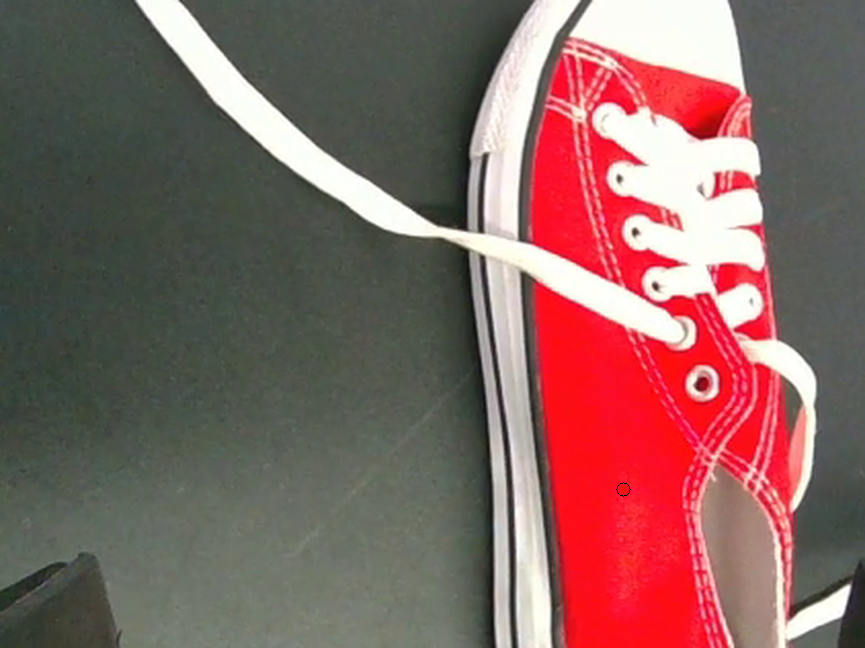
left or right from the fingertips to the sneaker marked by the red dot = right
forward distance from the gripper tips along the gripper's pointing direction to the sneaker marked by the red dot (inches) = 4.0
